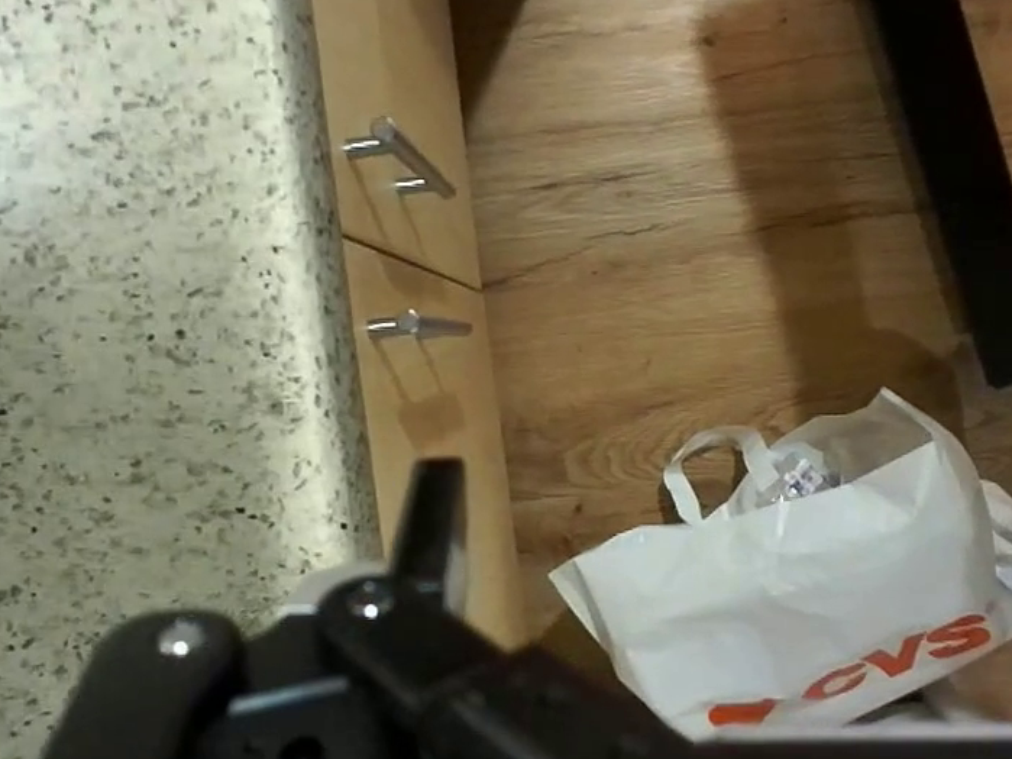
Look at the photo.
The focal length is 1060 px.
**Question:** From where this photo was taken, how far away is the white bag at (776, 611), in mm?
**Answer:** 896 millimetres from the camera.

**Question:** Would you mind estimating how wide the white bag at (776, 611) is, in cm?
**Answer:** It's about 34.9 centimetres across.

